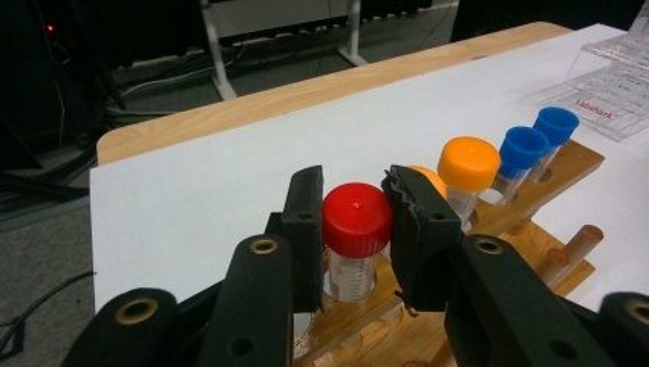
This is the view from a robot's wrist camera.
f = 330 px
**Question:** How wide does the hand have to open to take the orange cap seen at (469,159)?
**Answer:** 0.020 metres

